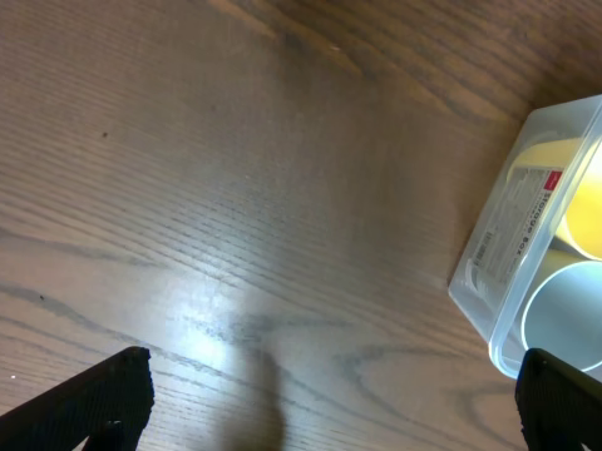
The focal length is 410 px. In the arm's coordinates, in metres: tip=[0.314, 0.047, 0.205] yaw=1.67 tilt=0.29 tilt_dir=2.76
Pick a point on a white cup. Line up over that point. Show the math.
White cup: at (578, 317)
Spot straight below the gripper: (287, 216)
Offset right in the image ≈ 0.197 m
Offset up in the image ≈ -0.063 m
Image right, in the arm's axes = (cos(yaw), sin(yaw)) = (cos(1.67), sin(1.67)) = (-0.099, 0.995)
Image up, in the arm's axes = (-sin(yaw), cos(yaw)) = (-0.995, -0.099)
Move = offset right × image right + offset up × image up = 0.197 × (-0.099, 0.995) + (-0.063) × (-0.995, -0.099) = (0.043, 0.202) m
New position = tip + move = (0.314, 0.047) + (0.043, 0.202) = (0.357, 0.249) m
Distance to move = √(0.043² + 0.202²) = 0.207 m
Lined up already (within 0.02 m)? 0.207 ≥ 0.02, so no
